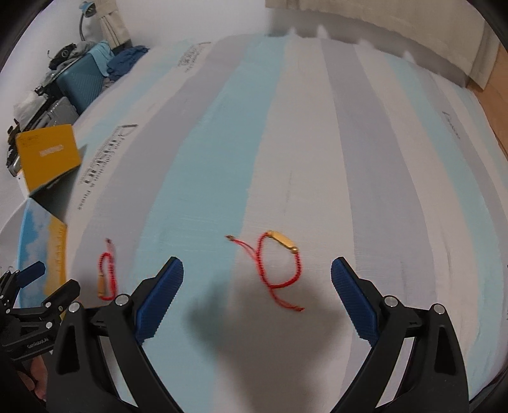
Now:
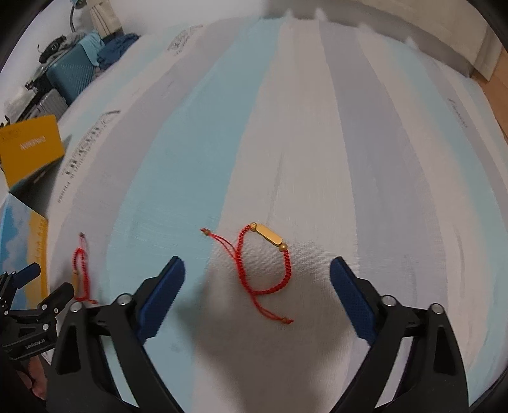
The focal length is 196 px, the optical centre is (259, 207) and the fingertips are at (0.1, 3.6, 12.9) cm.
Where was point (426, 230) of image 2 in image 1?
[417, 235]
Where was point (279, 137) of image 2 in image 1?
[289, 155]
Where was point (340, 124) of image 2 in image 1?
[341, 141]
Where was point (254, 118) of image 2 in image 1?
[266, 136]
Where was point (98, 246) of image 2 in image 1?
[125, 251]
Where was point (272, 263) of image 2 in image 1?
[285, 262]
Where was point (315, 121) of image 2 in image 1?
[319, 139]
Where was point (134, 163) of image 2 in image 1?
[158, 176]
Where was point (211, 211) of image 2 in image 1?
[234, 220]
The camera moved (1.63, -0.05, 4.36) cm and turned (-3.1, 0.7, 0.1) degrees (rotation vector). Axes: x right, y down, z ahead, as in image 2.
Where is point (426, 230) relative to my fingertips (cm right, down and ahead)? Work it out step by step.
Match in image 1: (417, 235)
Lens distortion: too large to triangulate
Depth: about 18.4 cm
Right of the camera: about 21.7 cm
Down from the camera: about 3.0 cm
Offset = (right, down, depth) - fingertips = (21.7, 3.0, 18.4) - (0.1, 3.6, 12.9) = (21.6, -0.6, 5.5) cm
Between the fingers? no
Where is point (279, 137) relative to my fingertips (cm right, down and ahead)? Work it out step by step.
Match in image 1: (289, 155)
Lens distortion: small
Without the rotation = (289, 155) rotated by (3.1, -0.7, -0.1) degrees = (287, 144)
Disparity in x = 287 - 279 = 8 px, too small to triangulate
Depth: about 25.9 cm
Right of the camera: about 2.8 cm
Down from the camera: about -9.6 cm
Offset = (right, down, depth) - fingertips = (2.8, -9.6, 25.9) - (0.1, 3.6, 12.9) = (2.7, -13.2, 13.0) cm
Between the fingers? no
